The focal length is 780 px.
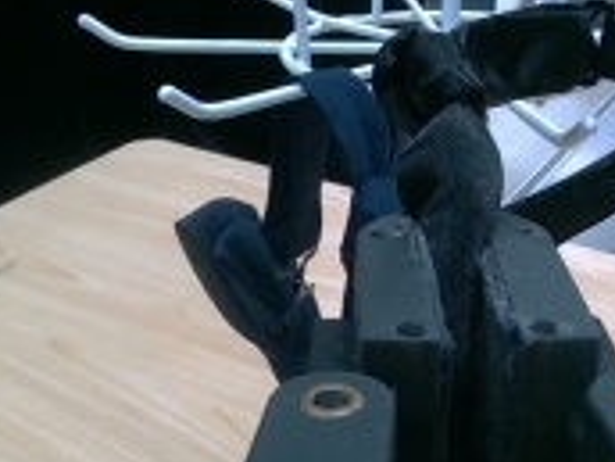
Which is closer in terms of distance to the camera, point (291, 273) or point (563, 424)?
point (563, 424)

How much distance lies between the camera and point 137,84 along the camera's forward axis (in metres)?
1.530

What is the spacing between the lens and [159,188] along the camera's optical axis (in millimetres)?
616

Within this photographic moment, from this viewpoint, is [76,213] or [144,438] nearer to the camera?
[144,438]

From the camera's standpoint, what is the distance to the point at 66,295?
49.4 cm

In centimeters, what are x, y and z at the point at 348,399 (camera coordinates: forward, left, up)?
(7.1, -0.4, -1.5)

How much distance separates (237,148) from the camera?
1.666m

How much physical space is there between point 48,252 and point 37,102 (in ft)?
2.962

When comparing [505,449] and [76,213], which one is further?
[76,213]

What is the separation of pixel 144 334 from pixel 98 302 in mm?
49

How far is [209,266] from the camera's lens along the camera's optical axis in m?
0.222

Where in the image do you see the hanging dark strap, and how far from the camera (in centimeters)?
[266,248], 22.3 centimeters

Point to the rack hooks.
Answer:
(180, 44)

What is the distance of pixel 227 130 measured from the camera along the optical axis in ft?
5.448

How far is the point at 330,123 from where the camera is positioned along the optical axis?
0.194 meters

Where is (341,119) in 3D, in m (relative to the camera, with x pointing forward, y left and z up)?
(0.191, -0.009, 0.027)

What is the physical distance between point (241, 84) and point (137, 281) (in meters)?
1.131

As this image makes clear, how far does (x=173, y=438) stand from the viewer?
14.97 inches

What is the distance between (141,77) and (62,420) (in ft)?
3.978
